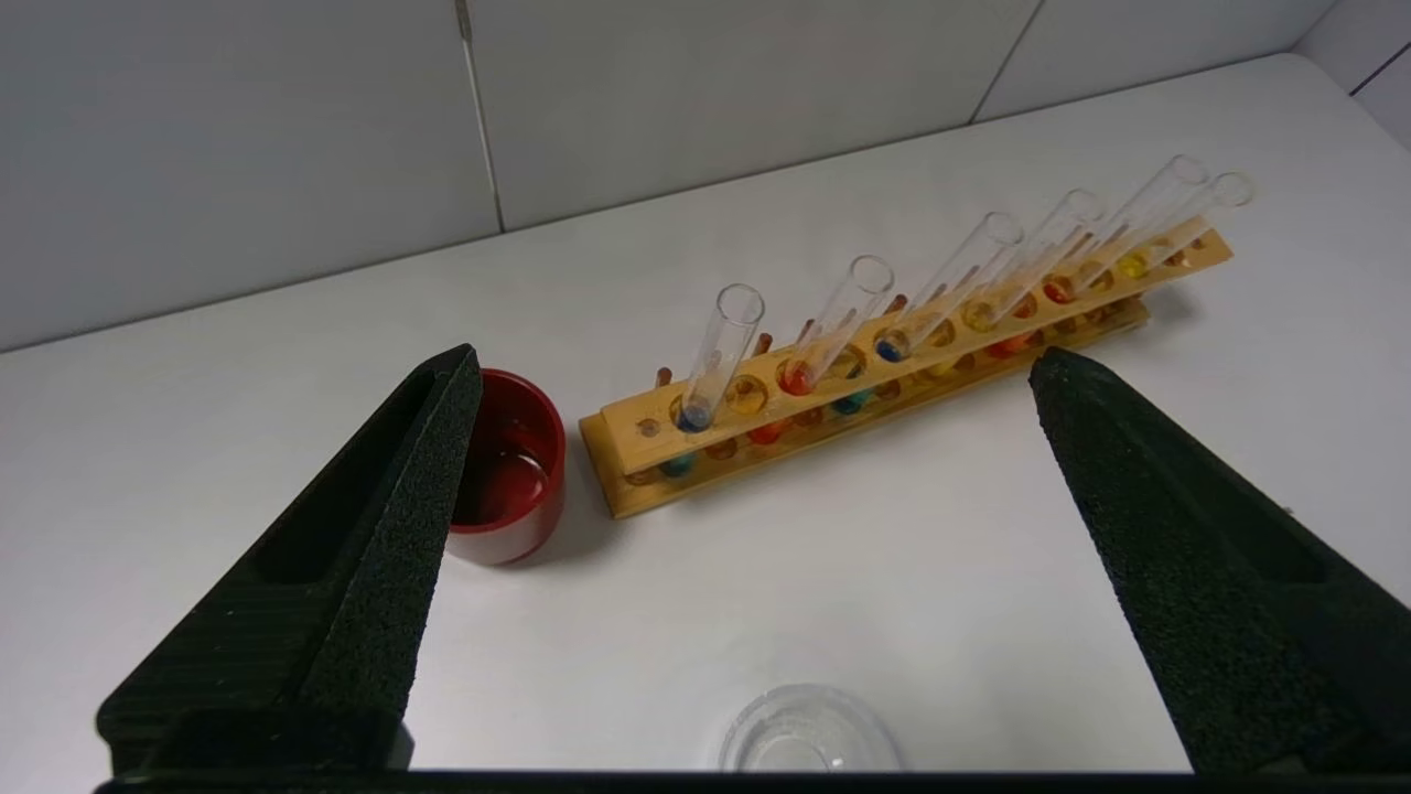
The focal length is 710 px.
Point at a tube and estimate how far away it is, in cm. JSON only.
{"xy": [987, 249], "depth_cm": 30.5}
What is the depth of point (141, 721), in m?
0.062
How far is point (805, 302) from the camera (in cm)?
50.4
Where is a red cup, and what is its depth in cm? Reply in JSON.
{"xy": [512, 522], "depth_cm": 32.1}
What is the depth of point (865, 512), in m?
0.437
